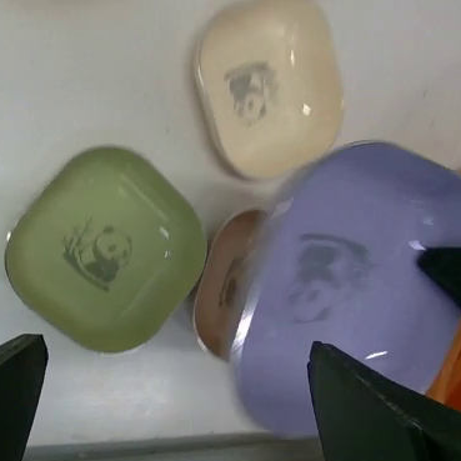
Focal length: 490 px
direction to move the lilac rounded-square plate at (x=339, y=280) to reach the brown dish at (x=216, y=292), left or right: left
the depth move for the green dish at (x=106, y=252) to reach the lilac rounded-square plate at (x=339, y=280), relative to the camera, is closer
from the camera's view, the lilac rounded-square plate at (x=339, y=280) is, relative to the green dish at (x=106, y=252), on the right.
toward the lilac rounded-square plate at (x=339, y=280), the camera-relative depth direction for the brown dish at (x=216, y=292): closer
